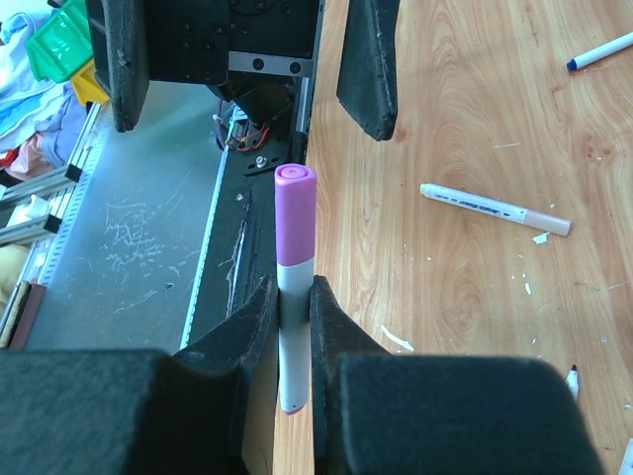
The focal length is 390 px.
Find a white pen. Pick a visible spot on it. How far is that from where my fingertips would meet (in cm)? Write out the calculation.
Where the fingertips would meet: pixel (296, 285), depth: about 14.9 cm
White pen: pixel (508, 212), depth: about 30.6 cm
Forward = object depth - fingertip depth = 30.6 - 14.9 = 15.7 cm
Right of the fingertips: about 16.3 cm
Down from the fingertips: about -3.8 cm
Distance = sqrt(forward^2 + right^2 + down^2) = sqrt(15.7^2 + 16.3^2 + (-3.8)^2) = 22.9 cm
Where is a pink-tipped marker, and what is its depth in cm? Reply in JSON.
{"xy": [295, 180], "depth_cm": 10.5}
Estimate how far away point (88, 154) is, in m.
0.77
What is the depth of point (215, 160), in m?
0.54
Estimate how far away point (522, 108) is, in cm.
34.7
